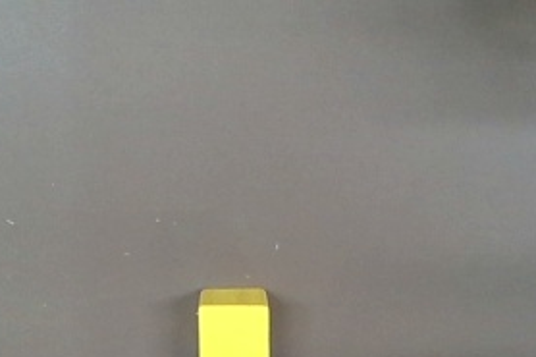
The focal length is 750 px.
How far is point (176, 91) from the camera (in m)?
0.538
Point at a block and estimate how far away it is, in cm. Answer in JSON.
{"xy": [234, 334], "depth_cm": 52.1}
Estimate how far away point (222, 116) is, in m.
0.542
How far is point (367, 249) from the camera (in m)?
0.560
